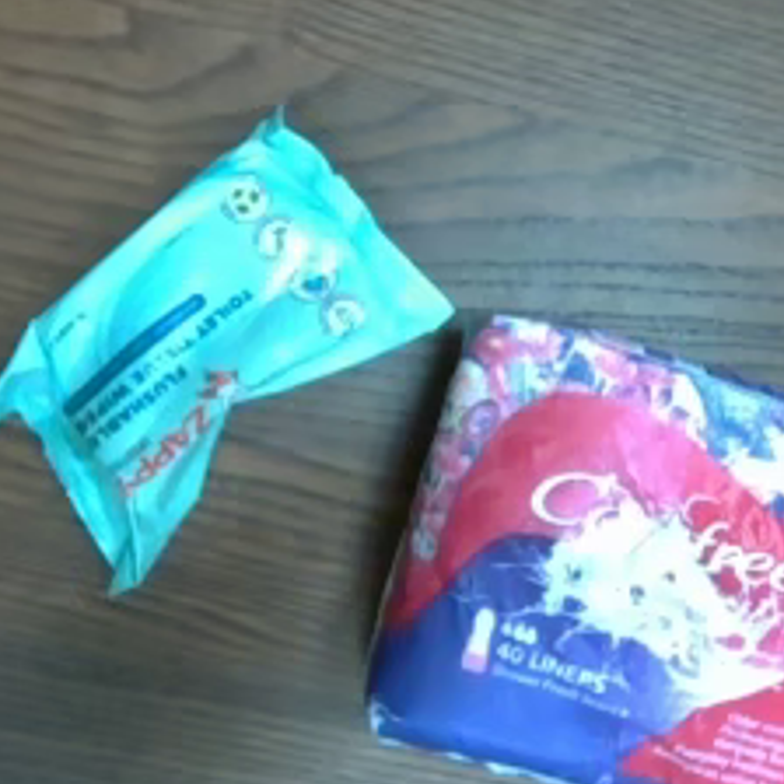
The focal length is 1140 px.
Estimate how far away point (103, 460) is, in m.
0.33
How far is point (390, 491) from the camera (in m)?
0.36
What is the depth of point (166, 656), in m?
0.34
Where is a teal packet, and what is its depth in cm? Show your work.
Location: (257, 288)
Endpoints: (57, 474), (366, 211)
Size in pixels = √((366 - 57)² + (474 - 211)²) = 406 px
True size ≈ 11.8 cm
Distance from the camera = focal length × true size / size in pixels = 1140 × 11.8 / 406 = 33.1 cm
